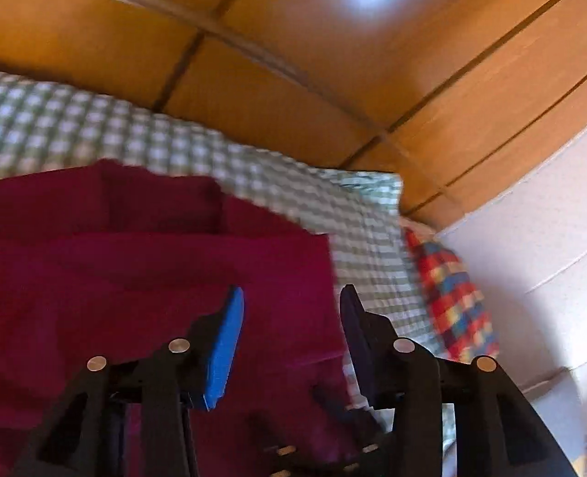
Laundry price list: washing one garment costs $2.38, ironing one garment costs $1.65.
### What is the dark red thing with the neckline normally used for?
It looks like a piece of clothing, so it is normally worn on the body.

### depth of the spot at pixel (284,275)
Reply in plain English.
Roughly 0.293 m.

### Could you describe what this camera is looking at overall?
A dark red garment is laid out on a checked cloth, with black gripper fingers reaching in from the bottom of the view. Brown panels run along the top, a colourful checked cloth sits at the right, and a pale surface lies beyond it.

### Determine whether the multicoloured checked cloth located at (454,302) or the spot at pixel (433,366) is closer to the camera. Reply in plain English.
That would be the spot at pixel (433,366).

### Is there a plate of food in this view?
No, there isn't.

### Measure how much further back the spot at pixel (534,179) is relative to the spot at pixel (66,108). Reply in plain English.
Approximately 0.496 m.

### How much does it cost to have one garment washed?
$2.38

